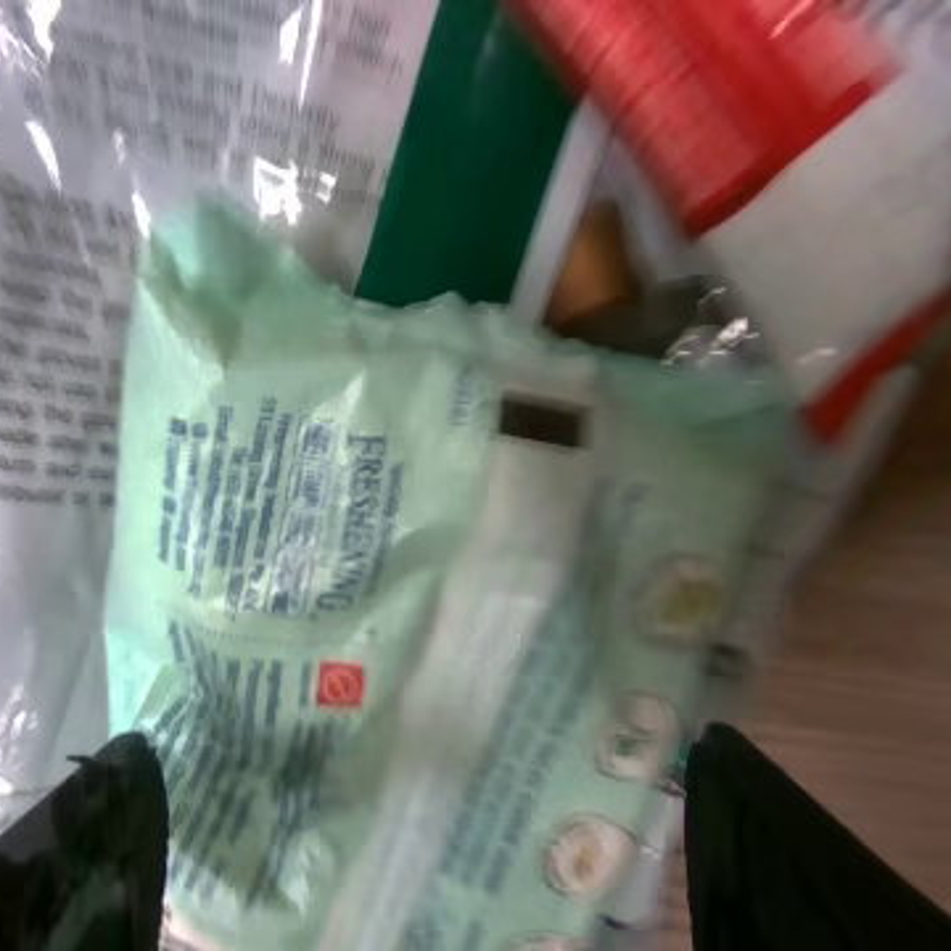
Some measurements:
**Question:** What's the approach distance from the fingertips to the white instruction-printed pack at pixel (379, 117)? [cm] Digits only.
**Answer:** 3.5

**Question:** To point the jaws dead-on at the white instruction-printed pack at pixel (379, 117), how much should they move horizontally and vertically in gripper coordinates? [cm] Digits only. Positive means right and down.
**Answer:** (-0.7, -6.6)

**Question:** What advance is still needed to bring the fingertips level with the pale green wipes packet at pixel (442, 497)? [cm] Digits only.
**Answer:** 0.8

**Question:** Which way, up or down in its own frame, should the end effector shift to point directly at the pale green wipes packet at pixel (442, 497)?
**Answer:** up

